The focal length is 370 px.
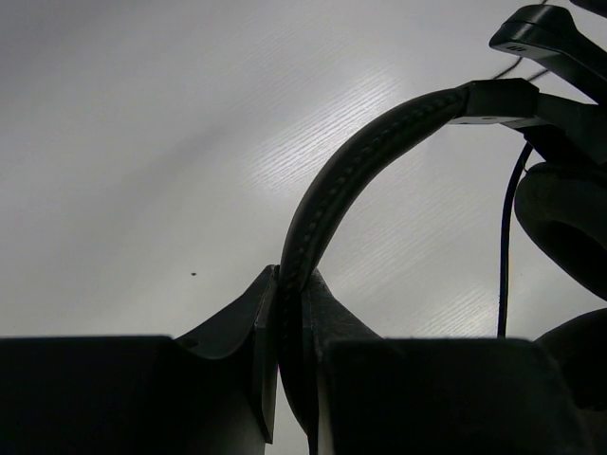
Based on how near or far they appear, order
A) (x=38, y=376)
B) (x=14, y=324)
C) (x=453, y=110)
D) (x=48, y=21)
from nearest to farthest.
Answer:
(x=38, y=376) → (x=453, y=110) → (x=14, y=324) → (x=48, y=21)

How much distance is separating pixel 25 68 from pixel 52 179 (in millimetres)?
127

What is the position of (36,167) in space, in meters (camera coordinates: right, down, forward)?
(-0.284, -0.069, 0.387)

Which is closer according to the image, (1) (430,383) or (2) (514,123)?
(1) (430,383)

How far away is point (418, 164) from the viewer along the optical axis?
0.407 m

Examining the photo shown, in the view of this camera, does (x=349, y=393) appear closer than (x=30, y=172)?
Yes

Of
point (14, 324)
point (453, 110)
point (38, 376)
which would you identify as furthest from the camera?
point (14, 324)

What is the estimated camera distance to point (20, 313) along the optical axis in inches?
14.61

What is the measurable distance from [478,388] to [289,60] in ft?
1.421

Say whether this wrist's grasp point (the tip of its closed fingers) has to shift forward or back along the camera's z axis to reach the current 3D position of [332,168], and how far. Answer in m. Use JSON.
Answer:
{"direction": "back", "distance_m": 0.026}

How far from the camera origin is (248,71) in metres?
0.408

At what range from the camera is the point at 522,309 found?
398 millimetres

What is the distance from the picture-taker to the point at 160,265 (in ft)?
1.257

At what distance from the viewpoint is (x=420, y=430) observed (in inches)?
1.18

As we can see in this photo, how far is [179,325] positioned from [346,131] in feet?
0.890

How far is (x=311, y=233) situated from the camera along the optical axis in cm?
12.0

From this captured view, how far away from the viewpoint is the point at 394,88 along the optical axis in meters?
0.414

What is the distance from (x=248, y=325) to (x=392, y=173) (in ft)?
1.136

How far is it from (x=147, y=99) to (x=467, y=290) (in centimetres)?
40.3

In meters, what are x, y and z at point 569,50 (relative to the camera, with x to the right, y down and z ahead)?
(0.080, -0.055, 0.112)

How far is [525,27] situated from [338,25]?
13.92 inches

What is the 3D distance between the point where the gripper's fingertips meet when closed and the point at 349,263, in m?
0.250

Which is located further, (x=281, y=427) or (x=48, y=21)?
(x=48, y=21)

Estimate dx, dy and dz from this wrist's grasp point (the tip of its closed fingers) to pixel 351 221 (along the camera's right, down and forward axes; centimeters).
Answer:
(5.4, -2.9, 24.9)

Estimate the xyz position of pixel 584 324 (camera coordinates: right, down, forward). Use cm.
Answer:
(11.8, 3.9, 15.6)

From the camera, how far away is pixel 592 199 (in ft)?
0.416

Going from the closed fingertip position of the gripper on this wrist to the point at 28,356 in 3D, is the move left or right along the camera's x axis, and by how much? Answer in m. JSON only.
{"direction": "left", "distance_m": 0.019}
